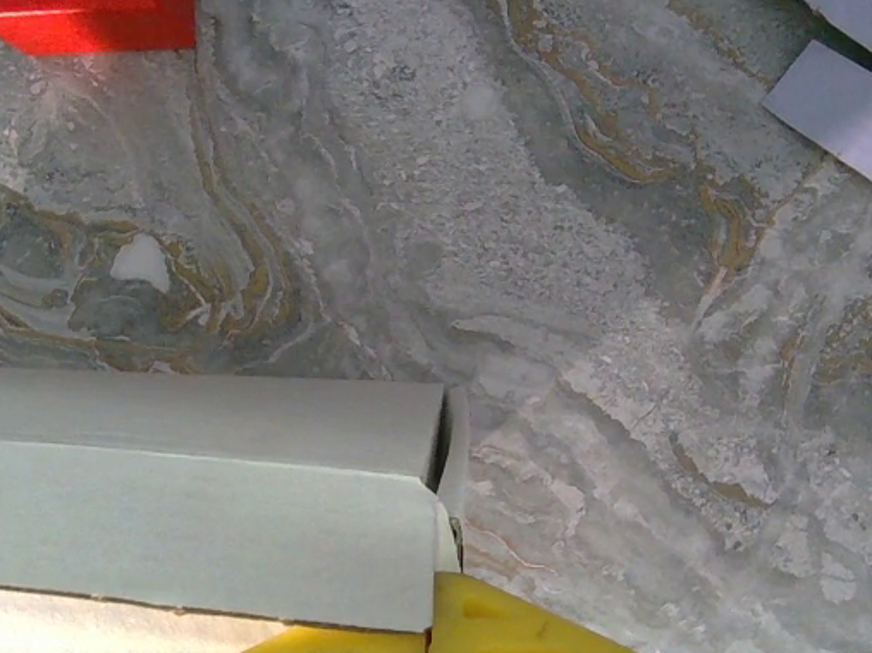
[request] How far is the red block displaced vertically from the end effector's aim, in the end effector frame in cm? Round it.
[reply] up: 8 centimetres
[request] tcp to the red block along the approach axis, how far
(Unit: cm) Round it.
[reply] 16 centimetres
